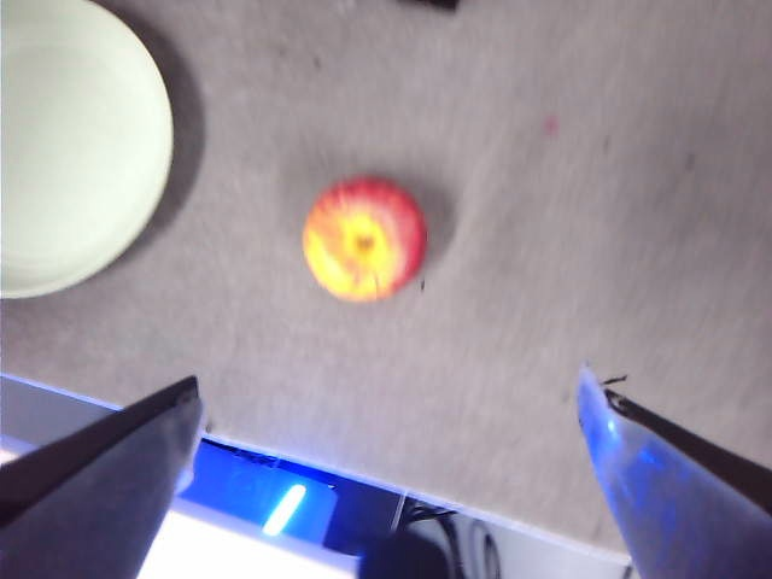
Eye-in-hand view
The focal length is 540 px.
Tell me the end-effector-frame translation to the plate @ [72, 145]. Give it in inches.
Left by 8.4 inches, up by 1.2 inches, forward by 10.1 inches

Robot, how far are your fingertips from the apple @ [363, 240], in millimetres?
About 166 millimetres

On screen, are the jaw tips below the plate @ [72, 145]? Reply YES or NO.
YES

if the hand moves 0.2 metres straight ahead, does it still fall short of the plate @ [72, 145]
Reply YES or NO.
YES

